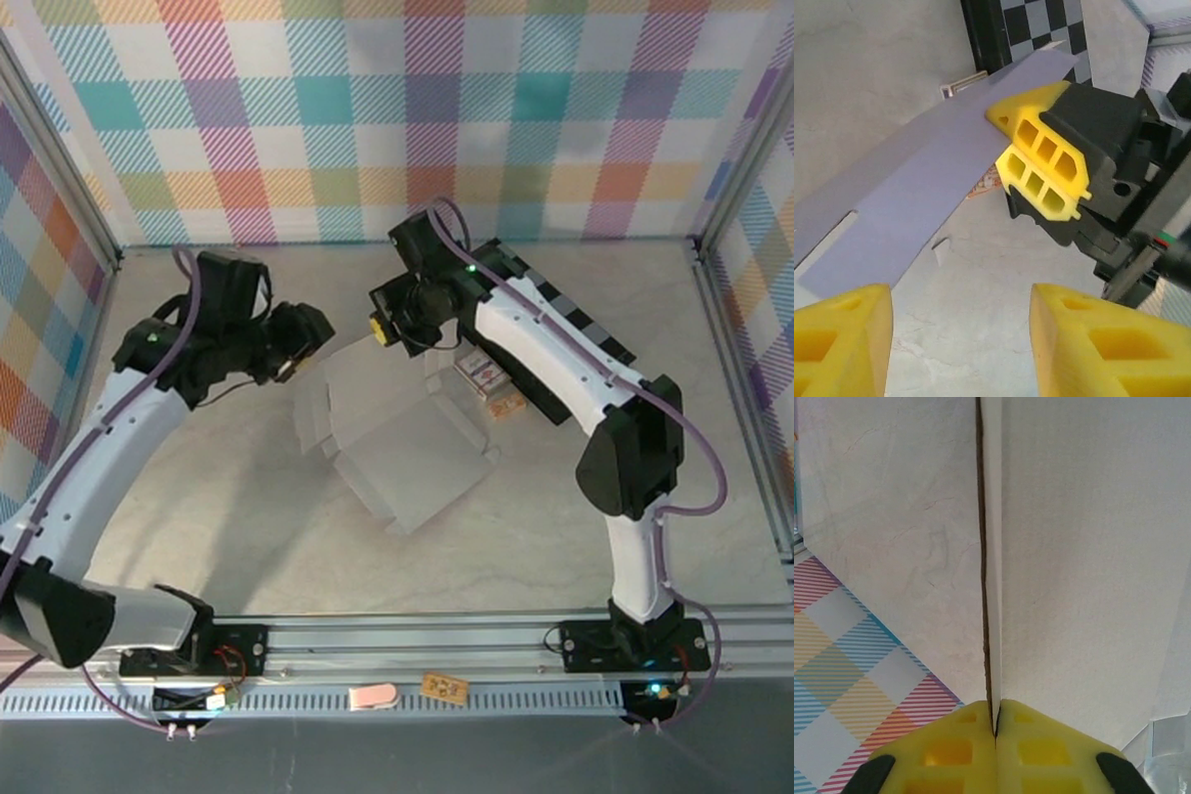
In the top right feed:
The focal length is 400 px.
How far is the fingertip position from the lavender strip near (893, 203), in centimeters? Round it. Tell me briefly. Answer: Right now, the lavender strip near (893, 203) is 6 centimeters from the gripper tips.
